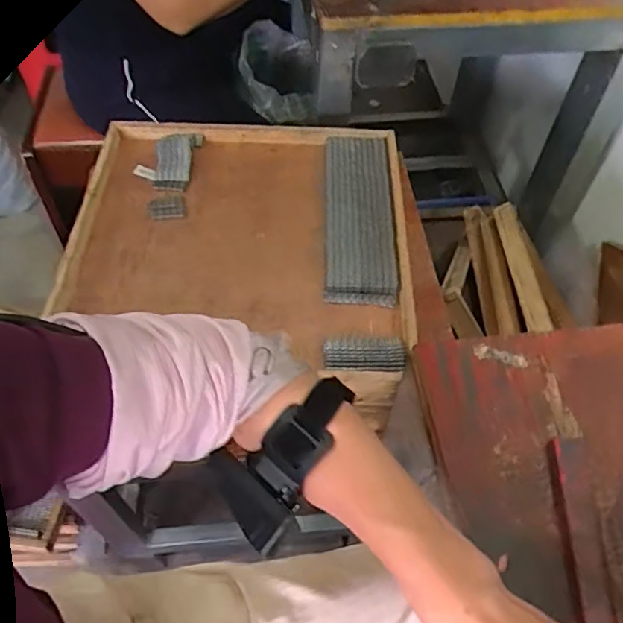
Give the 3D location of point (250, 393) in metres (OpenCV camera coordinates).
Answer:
(-0.038, 0.050, 0.351)

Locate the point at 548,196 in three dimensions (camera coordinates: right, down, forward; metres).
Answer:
(0.452, -0.220, 1.088)

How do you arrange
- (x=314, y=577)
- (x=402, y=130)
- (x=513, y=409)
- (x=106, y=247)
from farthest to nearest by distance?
(x=402, y=130), (x=106, y=247), (x=314, y=577), (x=513, y=409)

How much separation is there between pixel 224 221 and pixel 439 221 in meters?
0.617

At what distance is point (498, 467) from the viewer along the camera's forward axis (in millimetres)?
400

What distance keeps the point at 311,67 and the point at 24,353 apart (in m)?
1.287

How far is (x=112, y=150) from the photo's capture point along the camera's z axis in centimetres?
82.5

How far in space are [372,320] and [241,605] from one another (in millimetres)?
314

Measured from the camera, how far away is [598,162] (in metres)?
1.005

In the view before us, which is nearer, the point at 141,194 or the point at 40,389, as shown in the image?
the point at 40,389

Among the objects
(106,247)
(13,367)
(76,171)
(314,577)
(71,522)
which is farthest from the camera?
(76,171)

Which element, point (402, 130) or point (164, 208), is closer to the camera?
point (164, 208)

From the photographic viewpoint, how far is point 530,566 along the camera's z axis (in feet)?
1.172

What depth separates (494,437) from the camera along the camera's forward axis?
1.345 feet

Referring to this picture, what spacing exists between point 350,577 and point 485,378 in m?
0.250

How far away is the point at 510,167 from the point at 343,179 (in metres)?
0.898

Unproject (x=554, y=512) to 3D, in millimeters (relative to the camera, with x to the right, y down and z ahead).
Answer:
(162, 134, 379)

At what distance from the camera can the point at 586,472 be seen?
39.0 cm

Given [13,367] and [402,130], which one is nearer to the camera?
[13,367]

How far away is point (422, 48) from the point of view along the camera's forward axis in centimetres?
81.2

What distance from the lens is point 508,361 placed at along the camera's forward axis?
1.462 feet

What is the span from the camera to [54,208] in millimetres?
1265

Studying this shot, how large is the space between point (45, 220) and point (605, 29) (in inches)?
55.72
